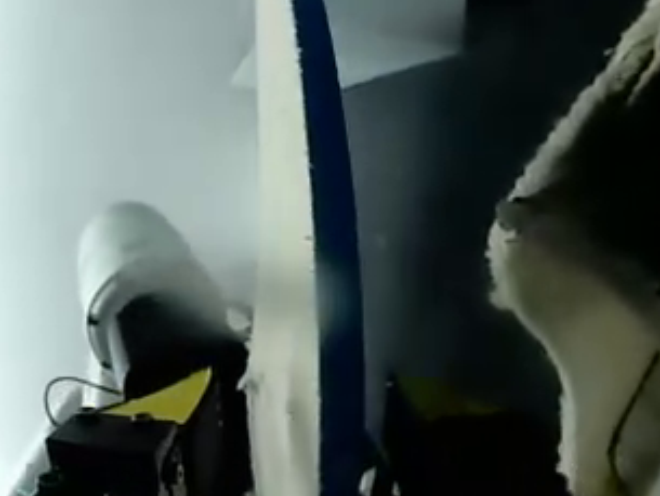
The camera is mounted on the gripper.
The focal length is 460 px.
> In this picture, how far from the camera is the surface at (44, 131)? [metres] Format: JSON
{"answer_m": 1.323}
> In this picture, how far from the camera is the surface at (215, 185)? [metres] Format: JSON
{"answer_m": 1.541}
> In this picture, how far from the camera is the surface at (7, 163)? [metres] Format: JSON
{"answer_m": 1.308}
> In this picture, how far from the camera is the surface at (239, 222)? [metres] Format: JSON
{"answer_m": 1.598}
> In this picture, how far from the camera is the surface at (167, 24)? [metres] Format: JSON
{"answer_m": 1.349}
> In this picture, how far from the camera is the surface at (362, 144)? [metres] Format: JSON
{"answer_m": 0.499}
